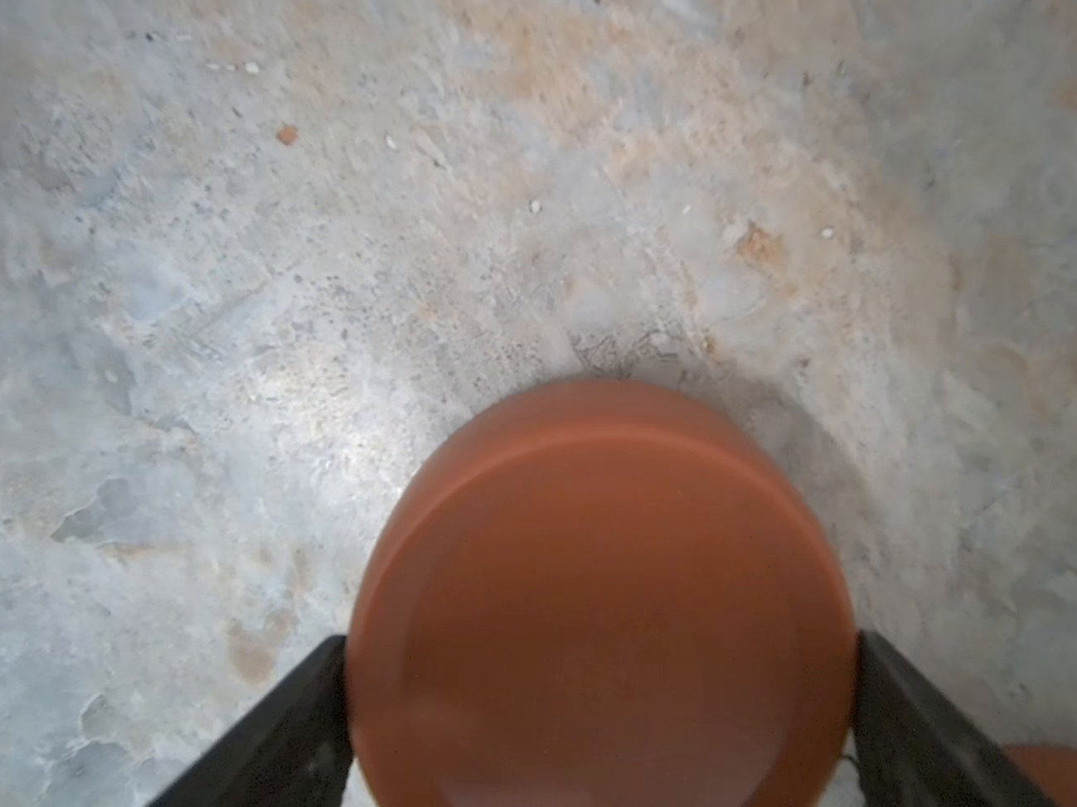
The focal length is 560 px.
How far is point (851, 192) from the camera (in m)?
0.100
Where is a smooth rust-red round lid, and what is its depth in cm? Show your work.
Location: (603, 639)
Opposite edges: (359, 593), (846, 593)
Apparent size = 846 − 359 = 487 px
Real size ≈ 7.1 cm
Distance = focal length × real size ÷ apparent size = 560 × 7.1 ÷ 487 = 8.2 cm
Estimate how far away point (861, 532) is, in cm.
10.6
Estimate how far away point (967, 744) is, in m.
0.067
